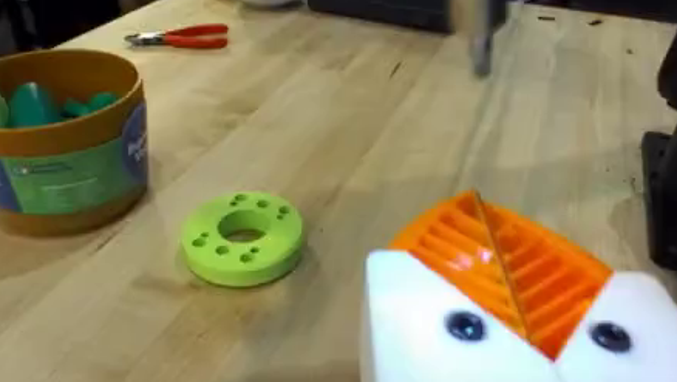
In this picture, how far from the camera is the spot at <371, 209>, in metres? 0.463 m
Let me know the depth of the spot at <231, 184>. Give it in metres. 0.487 m
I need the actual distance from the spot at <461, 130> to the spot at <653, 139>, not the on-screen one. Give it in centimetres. 18.2 cm
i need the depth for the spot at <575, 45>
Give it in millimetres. 765 mm
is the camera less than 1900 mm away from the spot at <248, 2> yes
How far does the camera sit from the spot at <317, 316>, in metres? 0.370 m
